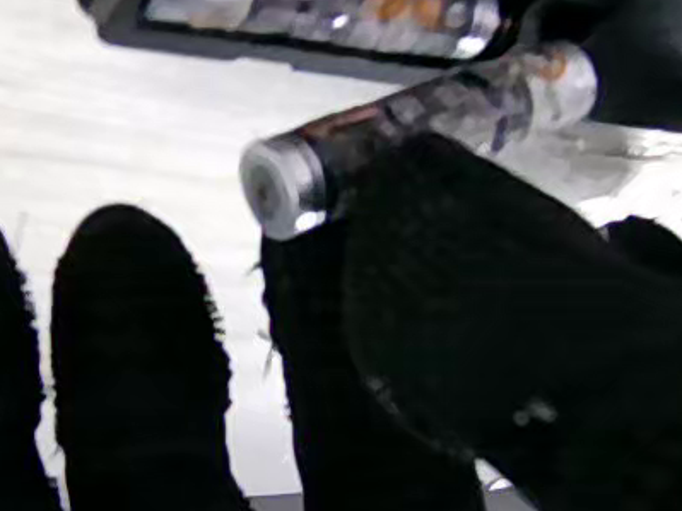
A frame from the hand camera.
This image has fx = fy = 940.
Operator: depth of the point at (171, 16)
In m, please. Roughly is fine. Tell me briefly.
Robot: That's 0.09 meters.
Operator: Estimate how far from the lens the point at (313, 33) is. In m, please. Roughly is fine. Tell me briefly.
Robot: Around 0.10 meters.
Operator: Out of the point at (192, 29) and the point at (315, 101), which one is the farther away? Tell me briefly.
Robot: The point at (315, 101), it's more distant.
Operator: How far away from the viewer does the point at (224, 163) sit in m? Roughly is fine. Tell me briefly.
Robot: 0.16 meters from the camera.
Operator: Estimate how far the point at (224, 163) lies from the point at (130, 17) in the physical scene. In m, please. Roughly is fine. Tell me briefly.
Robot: 0.06 meters or so.
